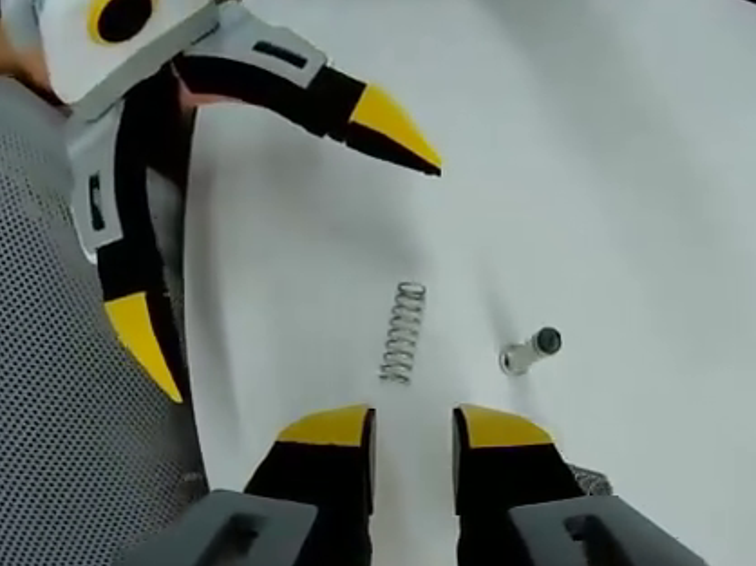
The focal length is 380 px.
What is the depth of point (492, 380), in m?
0.187
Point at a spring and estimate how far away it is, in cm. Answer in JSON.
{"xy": [396, 366], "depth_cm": 19.2}
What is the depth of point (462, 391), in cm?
18.5
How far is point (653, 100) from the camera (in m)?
0.280
